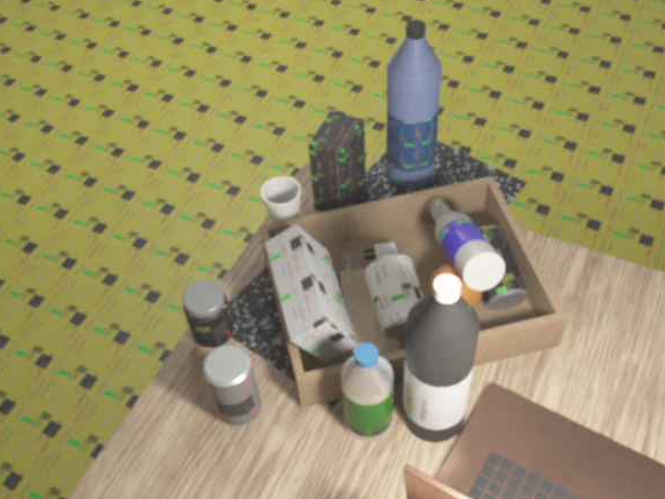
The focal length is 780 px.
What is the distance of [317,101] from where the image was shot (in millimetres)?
2909

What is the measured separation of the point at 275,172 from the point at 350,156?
1.415m

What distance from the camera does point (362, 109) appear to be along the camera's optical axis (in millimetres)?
2867

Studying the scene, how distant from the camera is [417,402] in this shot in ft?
3.366

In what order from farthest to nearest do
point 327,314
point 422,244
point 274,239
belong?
point 422,244
point 274,239
point 327,314

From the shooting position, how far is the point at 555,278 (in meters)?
1.265

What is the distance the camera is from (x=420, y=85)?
4.042 feet

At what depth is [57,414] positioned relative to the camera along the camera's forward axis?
2.124 metres

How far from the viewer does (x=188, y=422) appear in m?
1.133

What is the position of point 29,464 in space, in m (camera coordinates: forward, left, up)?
(2.035, 0.797, -0.564)

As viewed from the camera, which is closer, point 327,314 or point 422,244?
point 327,314

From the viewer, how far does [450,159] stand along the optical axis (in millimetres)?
1450

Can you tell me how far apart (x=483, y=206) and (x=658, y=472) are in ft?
1.686

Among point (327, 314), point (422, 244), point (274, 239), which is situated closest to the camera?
point (327, 314)

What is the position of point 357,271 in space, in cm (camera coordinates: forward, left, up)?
(125.7, -4.1, -3.6)

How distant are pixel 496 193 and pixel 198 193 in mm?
1531

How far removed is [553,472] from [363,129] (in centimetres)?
61.7

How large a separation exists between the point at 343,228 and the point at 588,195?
4.872ft

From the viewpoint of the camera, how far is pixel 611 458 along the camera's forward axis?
1054 mm

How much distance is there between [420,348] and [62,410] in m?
1.510

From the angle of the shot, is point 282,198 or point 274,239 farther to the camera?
point 282,198

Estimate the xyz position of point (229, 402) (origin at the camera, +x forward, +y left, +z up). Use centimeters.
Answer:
(106.6, 14.1, -21.0)
